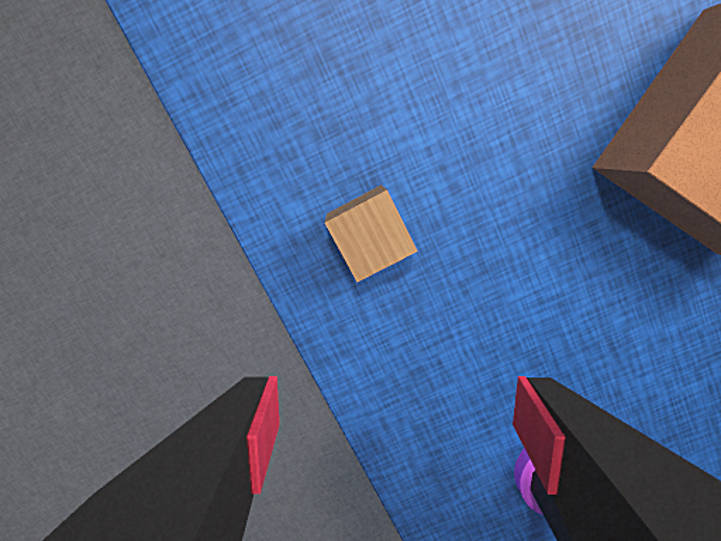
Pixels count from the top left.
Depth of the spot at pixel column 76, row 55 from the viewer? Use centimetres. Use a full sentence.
The distance from the camera to the spot at pixel column 76, row 55 is 112.0 cm.
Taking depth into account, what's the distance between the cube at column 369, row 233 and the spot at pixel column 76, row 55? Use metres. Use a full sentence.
The cube at column 369, row 233 and the spot at pixel column 76, row 55 are 1.122 m apart.
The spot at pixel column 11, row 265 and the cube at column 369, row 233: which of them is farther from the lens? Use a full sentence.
Of the pair the spot at pixel column 11, row 265 and the cube at column 369, row 233, the one farther out is the spot at pixel column 11, row 265.
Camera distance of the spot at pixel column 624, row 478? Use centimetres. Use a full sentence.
The spot at pixel column 624, row 478 is at a depth of 8.8 cm.
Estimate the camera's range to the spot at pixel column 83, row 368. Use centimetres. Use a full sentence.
The spot at pixel column 83, row 368 has a depth from the camera of 131.7 cm.
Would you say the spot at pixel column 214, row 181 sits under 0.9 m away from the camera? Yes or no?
Yes.
